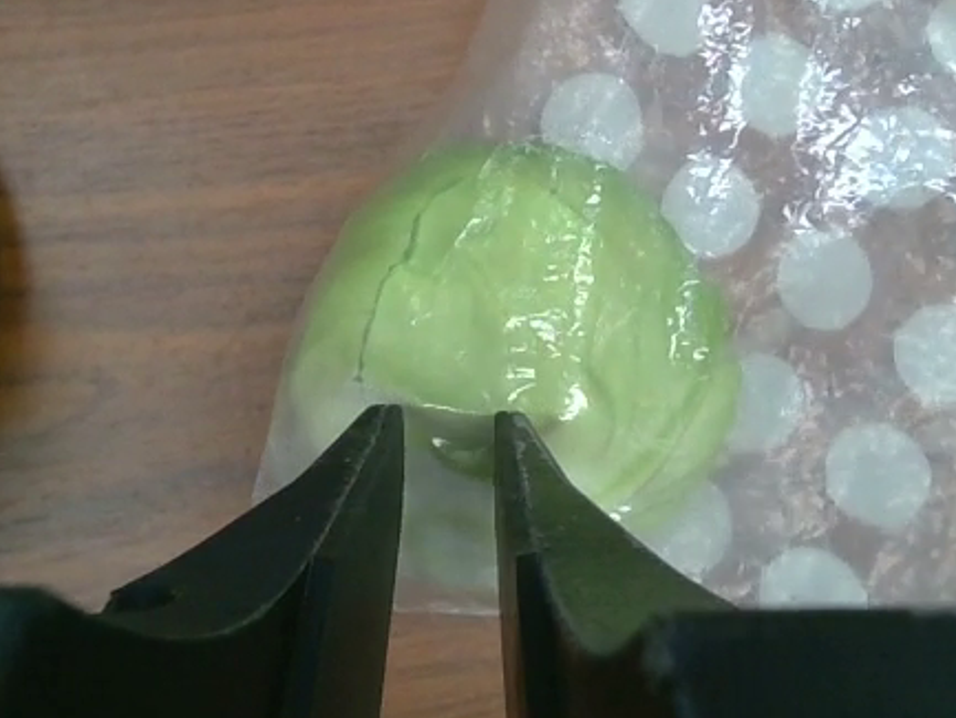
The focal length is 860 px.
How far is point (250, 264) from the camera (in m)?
0.227
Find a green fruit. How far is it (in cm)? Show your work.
Position in the image: (508, 281)
Endpoints: (324, 273), (736, 364)
Size in the image = √((736 - 324)² + (364 - 273)²) = 422 px
Real size ≈ 9.1 cm
Depth = focal length · real size / size in the image = 860 · 9.1 / 422 = 18.5 cm
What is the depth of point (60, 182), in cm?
21.8
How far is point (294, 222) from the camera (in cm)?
22.8
